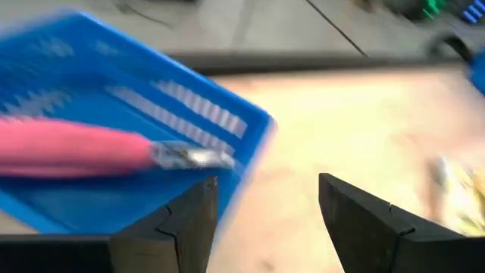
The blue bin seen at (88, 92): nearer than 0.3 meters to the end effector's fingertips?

yes

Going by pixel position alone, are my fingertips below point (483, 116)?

yes

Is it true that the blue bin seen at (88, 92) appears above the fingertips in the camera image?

yes

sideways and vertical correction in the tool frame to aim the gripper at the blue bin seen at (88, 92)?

left: 0.131 meters and up: 0.025 meters

